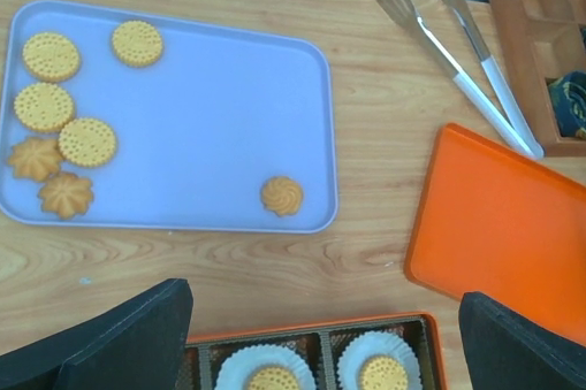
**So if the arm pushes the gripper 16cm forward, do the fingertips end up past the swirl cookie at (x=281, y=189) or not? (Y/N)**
N.

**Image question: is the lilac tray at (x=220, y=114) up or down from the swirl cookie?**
up

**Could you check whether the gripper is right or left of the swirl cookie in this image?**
right

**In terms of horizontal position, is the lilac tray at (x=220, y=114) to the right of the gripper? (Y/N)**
N.

